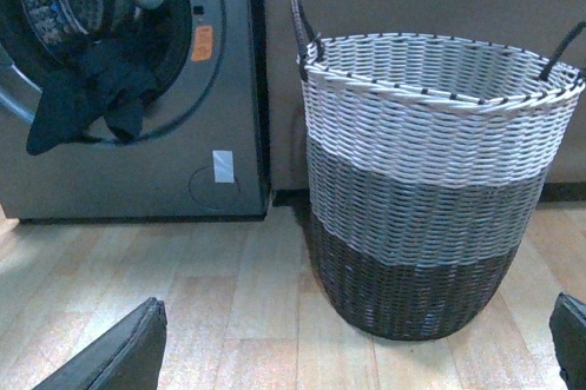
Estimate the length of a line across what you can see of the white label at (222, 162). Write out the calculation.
Physical span ≈ 7.3 cm
Opposite edges: (222, 150), (224, 183)
Span in the image = sqrt((224 - 222)^2 + (183 - 150)^2) = 33 px
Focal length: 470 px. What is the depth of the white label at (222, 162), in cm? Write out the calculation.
Depth = focal length * physical span / span in the image = 470 * 7.3 / 33 = 104.0 cm
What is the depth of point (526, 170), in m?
0.61
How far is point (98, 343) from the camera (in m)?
0.08
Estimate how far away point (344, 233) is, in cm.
72.2
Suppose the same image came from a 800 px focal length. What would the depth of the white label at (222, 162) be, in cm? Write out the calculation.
Depth = focal length * physical span / span in the image = 800 * 7.3 / 33 = 177.0 cm
